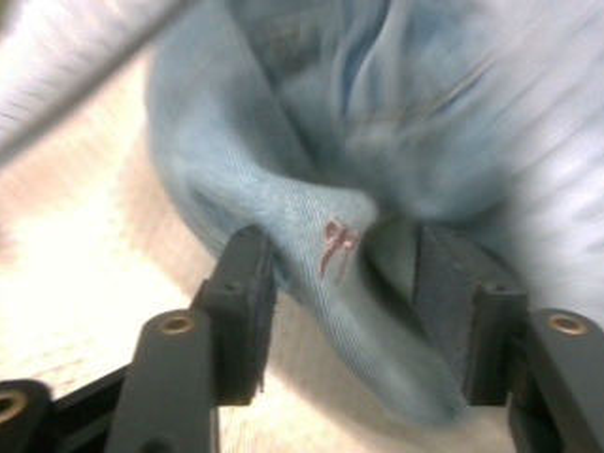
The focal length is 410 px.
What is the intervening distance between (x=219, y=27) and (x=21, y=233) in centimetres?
12.4

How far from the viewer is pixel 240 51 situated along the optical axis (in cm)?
12.5

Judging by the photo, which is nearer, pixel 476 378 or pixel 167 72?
pixel 476 378

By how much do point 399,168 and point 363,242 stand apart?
0.02 meters

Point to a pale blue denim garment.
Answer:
(323, 178)

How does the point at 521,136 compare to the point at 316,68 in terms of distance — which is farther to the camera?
the point at 316,68

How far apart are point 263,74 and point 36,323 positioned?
12.9 cm

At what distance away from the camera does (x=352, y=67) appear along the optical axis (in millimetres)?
119

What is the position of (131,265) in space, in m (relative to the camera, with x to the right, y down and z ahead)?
(-0.069, 0.016, 0.166)

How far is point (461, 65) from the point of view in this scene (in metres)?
0.10

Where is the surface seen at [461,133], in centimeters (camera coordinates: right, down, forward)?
(4.1, -2.4, 10.4)

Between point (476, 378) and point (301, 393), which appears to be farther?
point (301, 393)

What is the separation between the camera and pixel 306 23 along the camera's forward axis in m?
0.12

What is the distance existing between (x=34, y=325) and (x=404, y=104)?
6.22 inches

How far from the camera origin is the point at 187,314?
71 millimetres

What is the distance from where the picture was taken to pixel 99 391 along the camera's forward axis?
0.06 meters

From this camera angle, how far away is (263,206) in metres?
0.10

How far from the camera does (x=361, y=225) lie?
103mm
